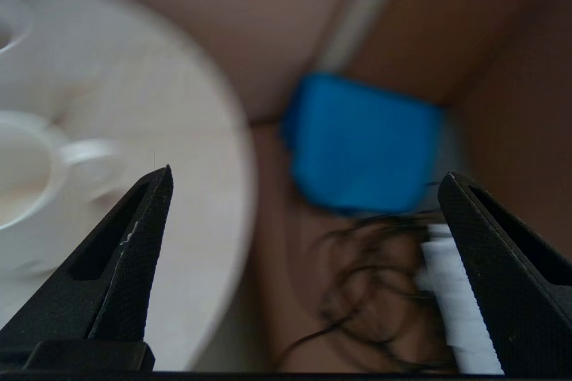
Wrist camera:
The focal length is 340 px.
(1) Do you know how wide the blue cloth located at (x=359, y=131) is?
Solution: 32.3cm.
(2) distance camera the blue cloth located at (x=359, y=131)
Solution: 65.6cm.
